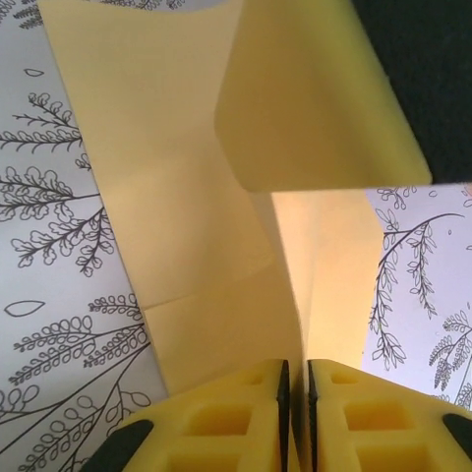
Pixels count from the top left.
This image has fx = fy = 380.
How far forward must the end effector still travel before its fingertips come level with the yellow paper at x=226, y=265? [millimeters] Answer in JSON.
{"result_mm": 27}
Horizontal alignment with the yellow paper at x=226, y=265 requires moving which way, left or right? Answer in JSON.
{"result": "left"}
